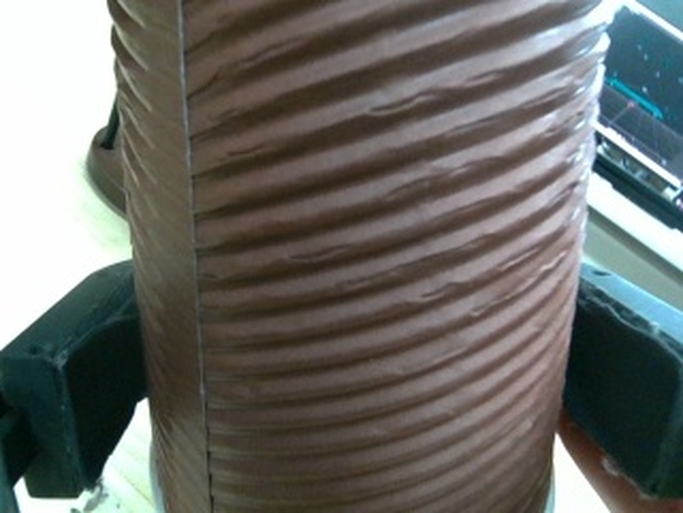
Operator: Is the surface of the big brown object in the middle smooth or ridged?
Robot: Its surface is ridged, with slanting ripples across it.
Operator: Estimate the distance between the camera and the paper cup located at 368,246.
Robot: roughly 5.0 cm
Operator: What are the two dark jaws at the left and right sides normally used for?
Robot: They are used for gripping and holding objects.
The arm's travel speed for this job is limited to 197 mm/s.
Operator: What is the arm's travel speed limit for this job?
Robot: 197 mm/s
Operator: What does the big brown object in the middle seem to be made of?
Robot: It seems to be made of paper or thin card.
